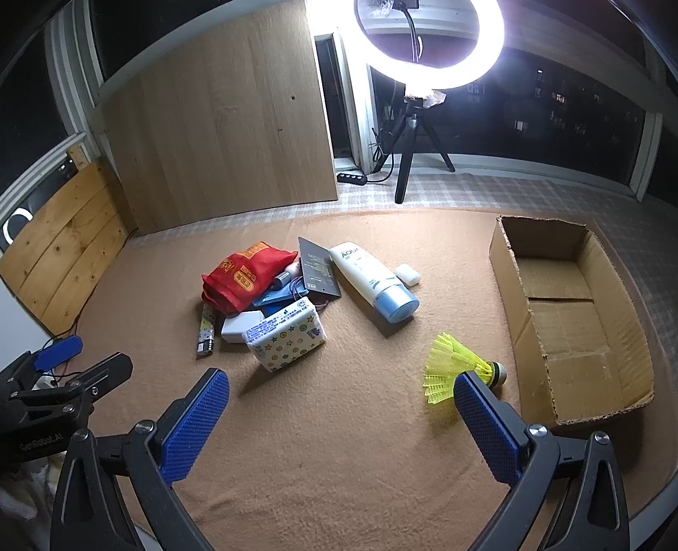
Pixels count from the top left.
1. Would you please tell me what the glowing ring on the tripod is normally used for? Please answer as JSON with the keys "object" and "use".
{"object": "ring light", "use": "providing even lighting for photos or video"}
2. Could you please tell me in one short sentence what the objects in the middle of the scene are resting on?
They are resting on a surface covered with a light brown cloth.
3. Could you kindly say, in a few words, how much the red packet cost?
Can't tell from the photo.
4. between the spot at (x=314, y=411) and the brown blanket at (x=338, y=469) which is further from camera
The spot at (x=314, y=411)
